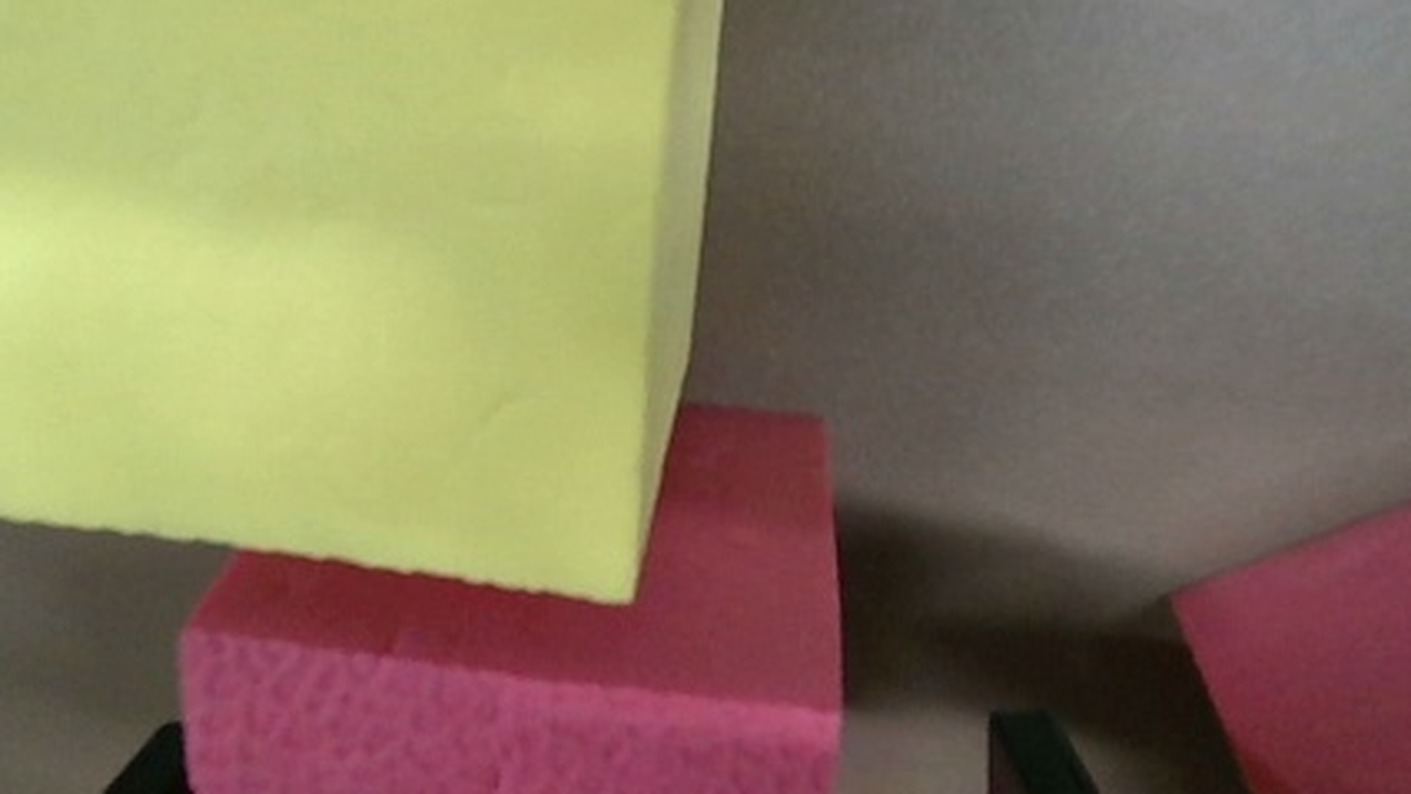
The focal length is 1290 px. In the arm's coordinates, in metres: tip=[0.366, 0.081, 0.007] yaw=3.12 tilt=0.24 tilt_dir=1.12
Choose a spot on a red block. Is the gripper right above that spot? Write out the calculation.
Red block: pixel (509, 792)
Going straight down, the gripper lands at: (613, 732)
Offset right in the picture: about -0.001 m
Offset up in the picture: about 0.029 m, after correcting for the viewing angle (in raw pixels, the point is below the landing spot)
Picture right, in the arm's axes = (cos(yaw), sin(yaw)) = (cos(3.12), sin(3.12)) = (-1.000, 0.022)
Picture up, in the arm's axes = (-sin(yaw), cos(yaw)) = (-0.022, -1.000)
Move = offset right * picture right + offset up * picture up = -0.001 * (-1.000, 0.022) + 0.029 * (-0.022, -1.000) = (0.000, -0.029) m
Goal = tip + move = (0.366, 0.081) + (0.000, -0.029) = (0.366, 0.052) m
Length of the move = sqrt(0.000^2 + (-0.029)^2) = 0.029 m
Lined up (within 0.02 m)? 0.029 >= 0.02, so no
